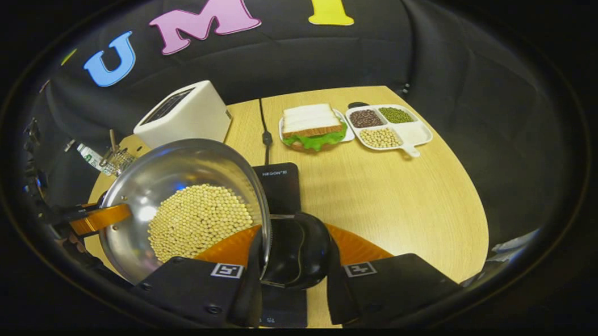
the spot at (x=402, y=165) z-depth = 244 mm
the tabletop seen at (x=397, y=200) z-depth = 208 mm
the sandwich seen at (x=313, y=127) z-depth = 271 mm
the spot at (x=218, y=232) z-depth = 166 mm
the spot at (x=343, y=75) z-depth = 519 mm
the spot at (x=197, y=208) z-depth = 187 mm
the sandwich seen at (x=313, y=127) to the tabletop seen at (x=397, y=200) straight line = 183 mm
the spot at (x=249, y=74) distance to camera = 484 mm
